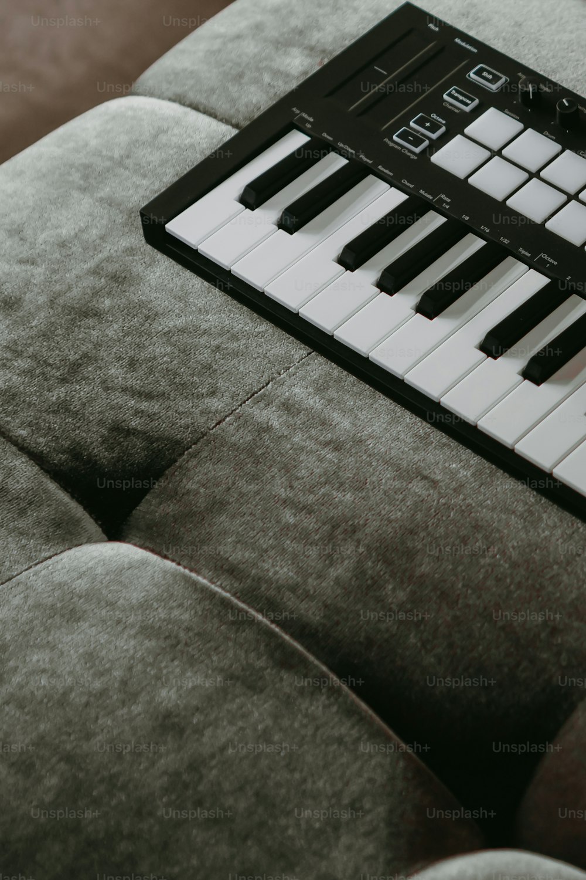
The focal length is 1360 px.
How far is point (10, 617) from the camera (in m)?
0.569
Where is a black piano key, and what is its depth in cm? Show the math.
Position in the image: (459, 280)
Opposite edges: (419, 313), (501, 247)
Size in pixels = √((501 - 419)² + (313 - 247)²) = 105 px
Actual size ≈ 4.7 cm
Distance = focal length · actual size / size in pixels = 1360 · 4.7 / 105 = 60.9 cm
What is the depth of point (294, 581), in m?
0.580
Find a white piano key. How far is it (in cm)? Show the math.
Position in the image: (306, 236)
Opposite edges: (242, 278), (385, 183)
Size in pixels = √((385 - 242)² + (278 - 183)²) = 172 px
Actual size ≈ 8.0 cm
Distance = focal length · actual size / size in pixels = 1360 · 8.0 / 172 = 63.3 cm
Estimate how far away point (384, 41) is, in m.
0.693
